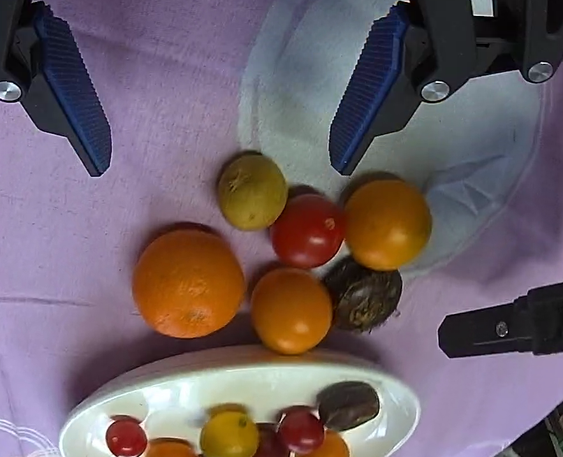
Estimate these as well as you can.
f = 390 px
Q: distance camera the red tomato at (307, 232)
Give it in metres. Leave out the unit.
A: 0.149
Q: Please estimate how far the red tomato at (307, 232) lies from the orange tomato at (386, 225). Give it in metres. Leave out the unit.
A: 0.031
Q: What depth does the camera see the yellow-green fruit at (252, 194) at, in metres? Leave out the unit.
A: 0.137
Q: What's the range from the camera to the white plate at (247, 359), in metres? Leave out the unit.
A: 0.170
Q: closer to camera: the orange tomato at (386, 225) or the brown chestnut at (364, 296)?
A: orange tomato
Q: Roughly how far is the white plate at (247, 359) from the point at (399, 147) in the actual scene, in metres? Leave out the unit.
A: 0.115
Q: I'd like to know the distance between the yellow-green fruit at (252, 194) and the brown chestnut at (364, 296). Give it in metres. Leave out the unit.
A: 0.080
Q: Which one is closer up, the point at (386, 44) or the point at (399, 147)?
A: point at (386, 44)
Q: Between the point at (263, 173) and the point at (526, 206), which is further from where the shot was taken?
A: point at (526, 206)
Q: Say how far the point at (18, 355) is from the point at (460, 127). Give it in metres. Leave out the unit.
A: 0.264
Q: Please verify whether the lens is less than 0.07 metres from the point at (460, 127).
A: no
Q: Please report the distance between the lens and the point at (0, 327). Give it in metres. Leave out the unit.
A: 0.170
